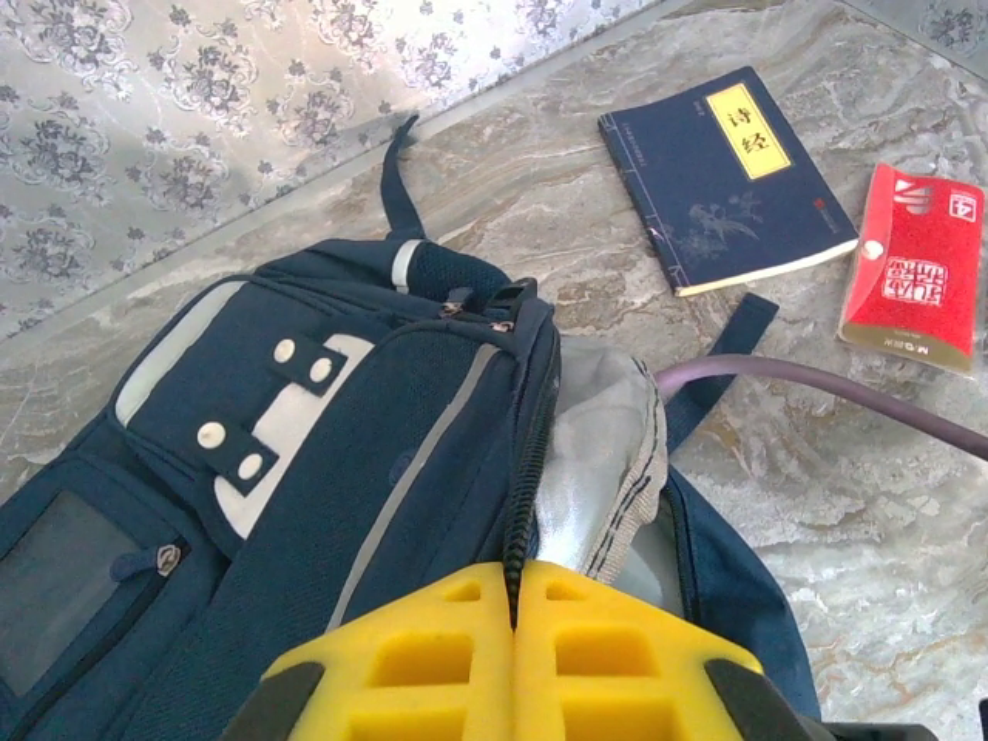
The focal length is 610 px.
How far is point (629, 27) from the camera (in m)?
0.575
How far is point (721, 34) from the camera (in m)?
0.557
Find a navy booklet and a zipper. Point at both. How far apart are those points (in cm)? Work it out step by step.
Navy booklet: at (735, 204), depth: about 44.5 cm
Zipper: at (170, 554), depth: about 31.4 cm
Gap in the image plane: about 40.9 cm
Depth gap = 44.5 - 31.4 = 13.1 cm
Straight-line distance = sqrt(gap in the image plane^2 + depth gap^2) = sqrt(40.9^2 + 13.1^2) = 42.9 cm
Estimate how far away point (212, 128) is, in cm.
45.7
